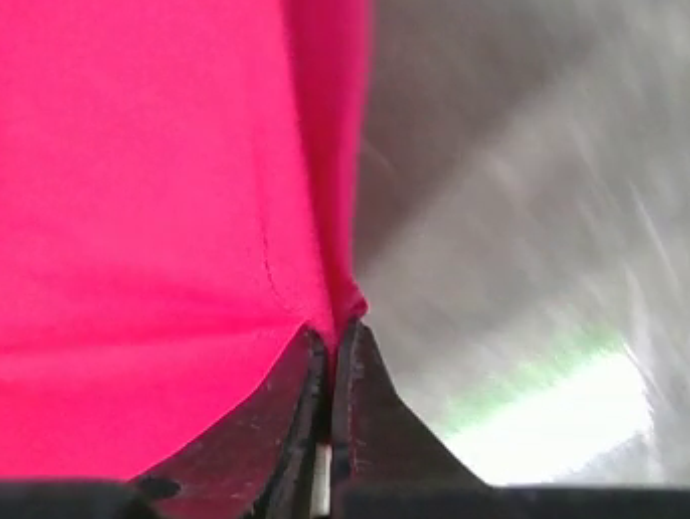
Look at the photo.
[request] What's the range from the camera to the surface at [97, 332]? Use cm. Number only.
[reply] 26.2
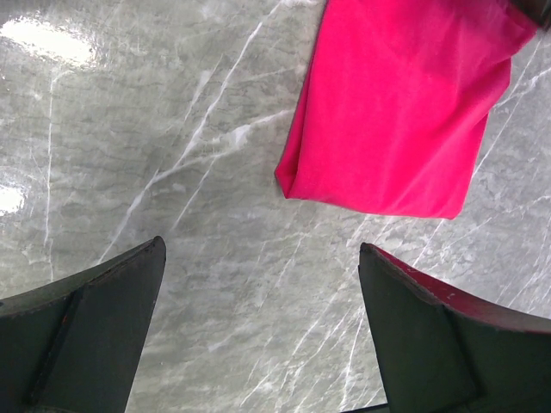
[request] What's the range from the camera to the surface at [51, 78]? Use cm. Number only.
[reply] 17.7
